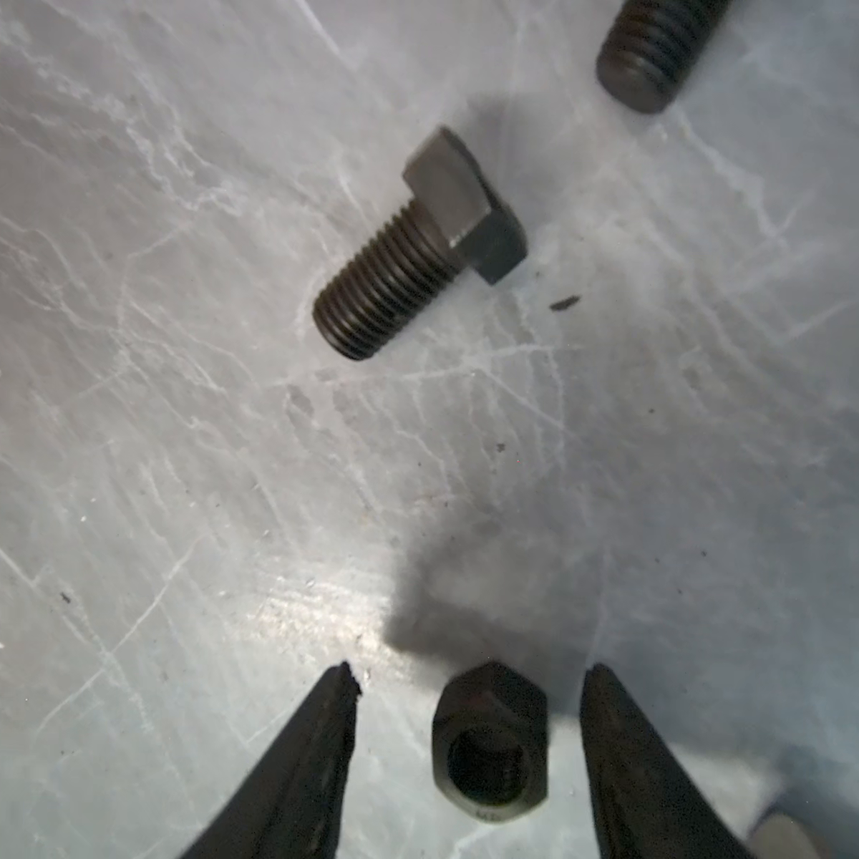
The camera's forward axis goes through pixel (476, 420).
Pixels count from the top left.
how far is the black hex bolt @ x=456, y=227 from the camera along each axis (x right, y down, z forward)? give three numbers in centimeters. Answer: (-0.2, -2.8, 7.7)
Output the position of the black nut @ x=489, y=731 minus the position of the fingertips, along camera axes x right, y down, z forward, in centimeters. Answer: (0.6, 1.0, 0.5)
